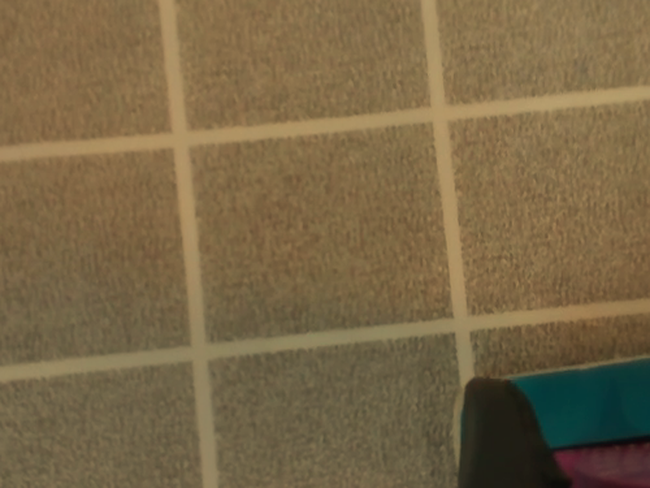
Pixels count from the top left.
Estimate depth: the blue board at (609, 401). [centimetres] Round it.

Maybe 14 cm.

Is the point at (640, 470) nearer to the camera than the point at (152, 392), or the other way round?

The point at (640, 470) is closer.

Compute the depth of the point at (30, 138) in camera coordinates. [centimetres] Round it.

Looks like 16 cm.

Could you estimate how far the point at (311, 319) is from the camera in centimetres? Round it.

Somewhere near 15 cm.

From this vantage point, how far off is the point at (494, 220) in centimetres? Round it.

15 cm or so.

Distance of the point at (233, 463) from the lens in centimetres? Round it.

Roughly 15 cm.

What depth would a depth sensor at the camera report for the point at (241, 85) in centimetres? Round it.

I'd say 16 cm.

